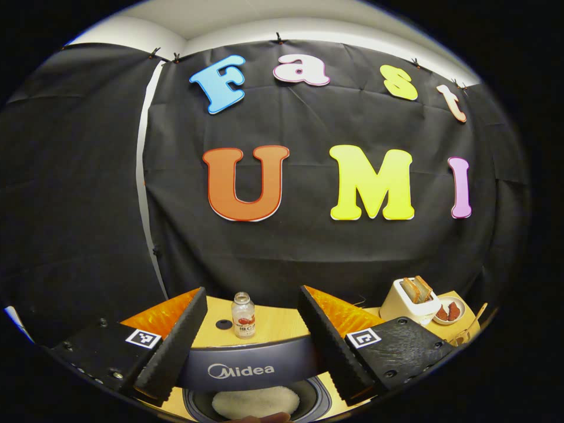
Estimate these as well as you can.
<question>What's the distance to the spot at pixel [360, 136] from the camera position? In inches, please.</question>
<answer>Roughly 21in</answer>
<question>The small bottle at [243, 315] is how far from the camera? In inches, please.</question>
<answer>Roughly 15in</answer>
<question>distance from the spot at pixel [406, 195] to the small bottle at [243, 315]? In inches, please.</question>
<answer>Roughly 26in</answer>
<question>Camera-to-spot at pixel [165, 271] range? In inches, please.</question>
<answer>Roughly 26in</answer>
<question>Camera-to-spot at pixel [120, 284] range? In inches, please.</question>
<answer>Roughly 18in</answer>
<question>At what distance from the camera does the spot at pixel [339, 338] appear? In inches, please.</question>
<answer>Roughly 3in</answer>
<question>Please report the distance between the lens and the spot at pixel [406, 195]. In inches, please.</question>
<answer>Roughly 22in</answer>
